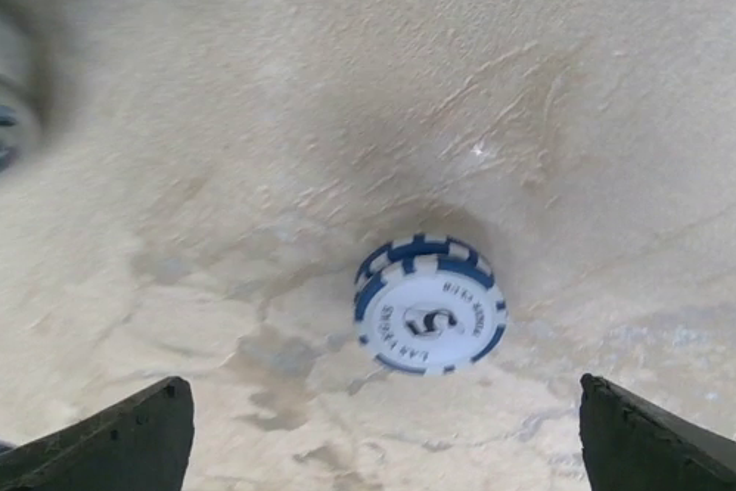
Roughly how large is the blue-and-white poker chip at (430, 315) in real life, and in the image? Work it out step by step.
Actual size ≈ 3.9 cm
Opposite edges: (356, 315), (506, 315)
Apparent size = 506 − 356 = 150 px
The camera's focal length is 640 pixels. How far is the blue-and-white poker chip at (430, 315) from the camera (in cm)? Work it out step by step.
Distance = focal length × actual size / apparent size = 640 × 3.9 / 150 = 16.6 cm
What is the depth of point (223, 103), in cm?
14.5
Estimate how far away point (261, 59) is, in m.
0.139
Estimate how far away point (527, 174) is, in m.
0.158
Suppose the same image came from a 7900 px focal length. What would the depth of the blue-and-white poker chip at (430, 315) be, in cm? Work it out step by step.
Distance = focal length × actual size / apparent size = 7900 × 3.9 / 150 = 205.4 cm
